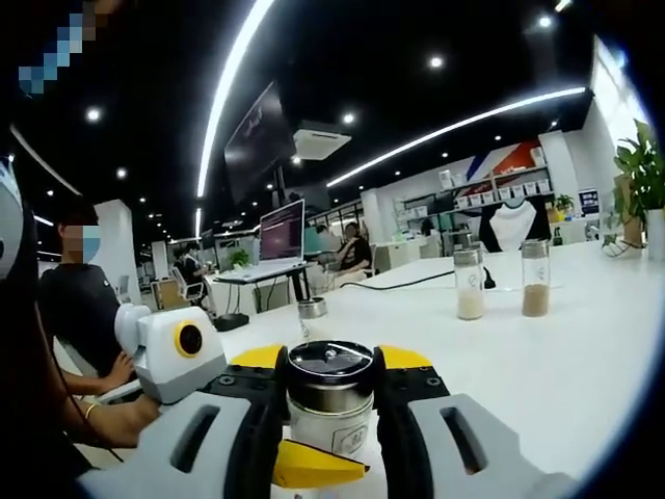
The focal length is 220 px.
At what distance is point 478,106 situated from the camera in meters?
2.580

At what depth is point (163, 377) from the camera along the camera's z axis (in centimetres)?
9.3

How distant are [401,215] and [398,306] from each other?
5506 mm

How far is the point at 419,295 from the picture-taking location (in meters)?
0.536

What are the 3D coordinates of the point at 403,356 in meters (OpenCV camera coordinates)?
(0.034, 0.049, 0.089)

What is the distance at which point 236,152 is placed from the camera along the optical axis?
963 mm

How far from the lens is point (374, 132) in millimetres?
3605

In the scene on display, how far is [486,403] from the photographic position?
127 mm

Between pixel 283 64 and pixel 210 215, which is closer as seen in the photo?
pixel 283 64

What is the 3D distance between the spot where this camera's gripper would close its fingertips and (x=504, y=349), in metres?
0.238

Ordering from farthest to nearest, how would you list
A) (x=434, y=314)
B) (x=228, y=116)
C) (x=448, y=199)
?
(x=448, y=199), (x=228, y=116), (x=434, y=314)

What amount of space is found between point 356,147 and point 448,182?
2.448 meters

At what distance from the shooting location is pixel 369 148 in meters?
4.217

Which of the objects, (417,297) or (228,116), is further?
(228,116)

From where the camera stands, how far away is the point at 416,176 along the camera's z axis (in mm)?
5404

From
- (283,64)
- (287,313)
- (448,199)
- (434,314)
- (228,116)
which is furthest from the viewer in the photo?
(448,199)

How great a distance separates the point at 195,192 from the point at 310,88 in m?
3.602

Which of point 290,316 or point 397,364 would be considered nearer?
point 397,364

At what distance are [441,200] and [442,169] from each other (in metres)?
2.246

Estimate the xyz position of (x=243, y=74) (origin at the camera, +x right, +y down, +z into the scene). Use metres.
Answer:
(-0.933, -1.898, 1.669)

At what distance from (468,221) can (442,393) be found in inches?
213.24

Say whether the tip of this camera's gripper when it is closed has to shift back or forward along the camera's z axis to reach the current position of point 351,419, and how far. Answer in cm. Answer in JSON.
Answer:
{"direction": "back", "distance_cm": 4.5}

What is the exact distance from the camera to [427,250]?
12.752 ft

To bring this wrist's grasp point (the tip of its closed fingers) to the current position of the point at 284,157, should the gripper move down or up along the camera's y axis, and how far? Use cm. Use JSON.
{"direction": "up", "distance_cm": 38.2}

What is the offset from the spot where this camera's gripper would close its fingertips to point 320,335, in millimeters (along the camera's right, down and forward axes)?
(-26, 78, 196)

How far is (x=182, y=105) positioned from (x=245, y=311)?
8.141ft

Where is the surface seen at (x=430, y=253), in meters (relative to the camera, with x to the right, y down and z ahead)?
(1.946, 0.068, 3.929)
